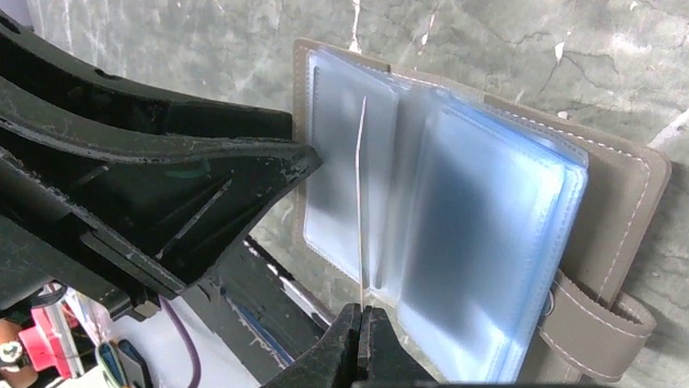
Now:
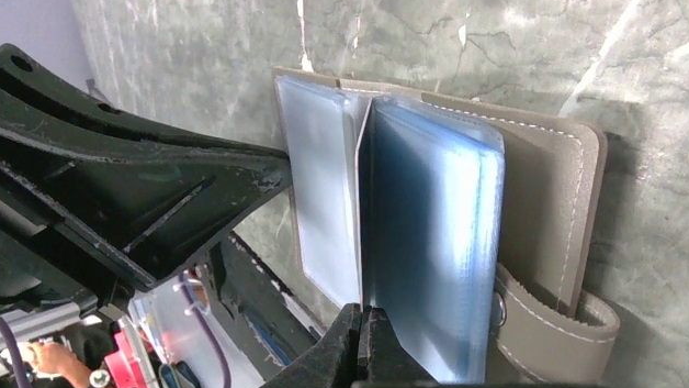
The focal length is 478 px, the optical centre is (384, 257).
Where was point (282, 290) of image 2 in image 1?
[281, 275]
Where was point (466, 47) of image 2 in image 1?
[561, 63]
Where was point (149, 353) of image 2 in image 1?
[73, 328]
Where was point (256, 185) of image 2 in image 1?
[283, 174]
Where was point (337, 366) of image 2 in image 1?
on the gripper
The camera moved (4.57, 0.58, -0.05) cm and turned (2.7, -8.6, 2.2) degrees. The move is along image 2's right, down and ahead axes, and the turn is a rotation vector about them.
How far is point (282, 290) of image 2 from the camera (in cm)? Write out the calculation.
Same point in image 1: (281, 275)
Lens distortion: small
Corrected for the turn = (281, 275) rotated by (-2.7, 8.6, -2.2) degrees = (355, 300)
Parallax in x = 355 - 282 = 73 px
Pixels from centre = 355 - 384 = -29 px
Depth = (focal length · move right - pixels from centre · move ahead) / parallax = (478 · 4.57 - (-29) · (-0.05)) / 73 = (2184.46 - 1.45) / 73 = 2183.01 / 73 = 29.9 cm
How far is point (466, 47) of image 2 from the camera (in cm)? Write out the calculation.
Same point in image 1: (561, 63)
Lens distortion: small
Corrected for the turn = (561, 63) rotated by (-2.7, 8.6, -2.2) degrees = (636, 68)
Parallax in x = 636 - 466 = 170 px
Pixels from centre = 636 - 384 = 252 px
Depth = (focal length · move right - pixels from centre · move ahead) / parallax = (478 · 4.57 - 252 · (-0.05)) / 170 = (2184.46 - (-12.6)) / 170 = 2197.06 / 170 = 12.9 cm
